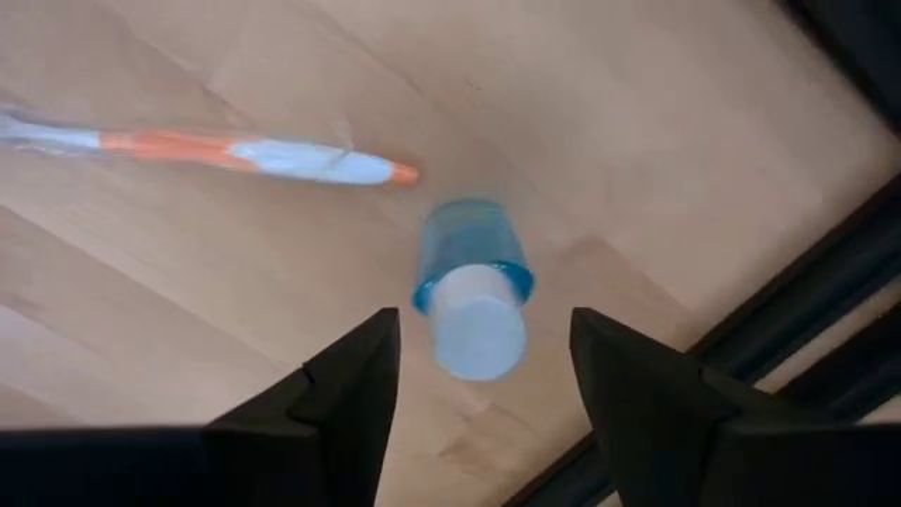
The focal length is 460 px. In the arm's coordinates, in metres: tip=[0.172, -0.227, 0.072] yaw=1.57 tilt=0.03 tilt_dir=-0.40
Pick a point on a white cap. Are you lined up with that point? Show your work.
White cap: at (475, 288)
Where the gripper would land: (492, 328)
Error right in the picture ≈ -0.004 m
Error up in the picture ≈ 0.008 m
Picture right, in the arm's axes = (cos(yaw), sin(yaw)) = (cos(1.57), sin(1.57)) = (0.001, 1.000)
Picture up, in the arm's axes = (-sin(yaw), cos(yaw)) = (-1.000, 0.001)
Move = error right × picture right + error up × picture up = -0.004 × (0.001, 1.000) + 0.008 × (-1.000, 0.001) = (-0.008, -0.004) m
Goal = tip + move = (0.172, -0.227) + (-0.008, -0.004) = (0.164, -0.231) m
Distance to move = √((-0.008)² + (-0.004)²) = 0.009 m
Lined up (within 0.02 m)? 0.009 < 0.02, so yes
